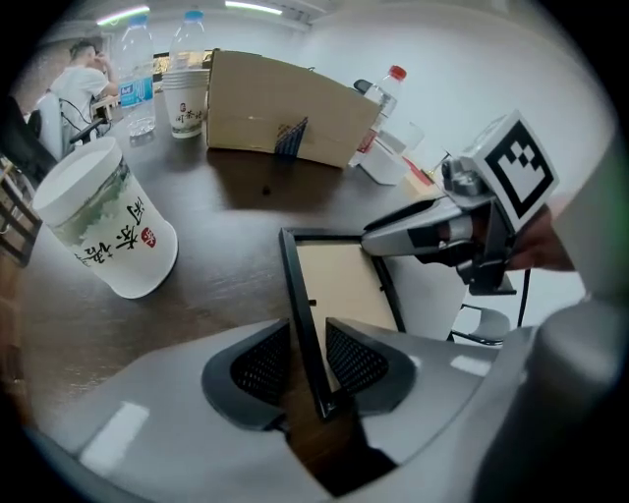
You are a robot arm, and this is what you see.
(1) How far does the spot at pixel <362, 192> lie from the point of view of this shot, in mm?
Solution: 258 mm.
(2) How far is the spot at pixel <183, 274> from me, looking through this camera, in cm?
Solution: 9.5 cm.
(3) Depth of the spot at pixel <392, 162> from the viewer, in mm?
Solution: 264 mm.
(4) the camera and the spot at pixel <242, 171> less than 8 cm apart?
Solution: No.
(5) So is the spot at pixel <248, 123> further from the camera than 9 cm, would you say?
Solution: Yes.
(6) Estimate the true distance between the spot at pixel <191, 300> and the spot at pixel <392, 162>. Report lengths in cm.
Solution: 38.5 cm.
